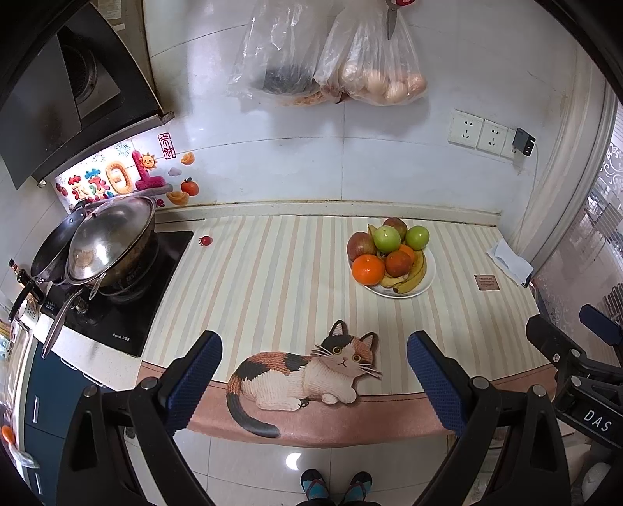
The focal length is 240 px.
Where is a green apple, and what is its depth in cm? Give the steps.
Position in the image: (386, 236)
Opposite edges: (382, 226), (391, 251)
Span in pixels = sqrt((391 - 382)**2 + (251 - 226)**2) = 27 px
Actual span ~ 5.4 cm
Depth = focal length * actual span / span in pixels = 240 * 5.4 / 27 = 48.0 cm
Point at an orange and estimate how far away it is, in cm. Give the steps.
Position in the image: (368, 267)
Opposite edges: (351, 269), (384, 269)
Span in pixels = 384 - 351 = 33 px
Actual span ~ 6.6 cm
Depth = focal length * actual span / span in pixels = 240 * 6.6 / 33 = 48.0 cm
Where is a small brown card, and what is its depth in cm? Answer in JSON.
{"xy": [485, 281], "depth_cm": 49.4}
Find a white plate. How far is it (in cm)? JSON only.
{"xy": [431, 267], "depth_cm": 49.9}
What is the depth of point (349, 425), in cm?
32.5
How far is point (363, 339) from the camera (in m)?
0.429
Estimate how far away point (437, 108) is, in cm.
40.5
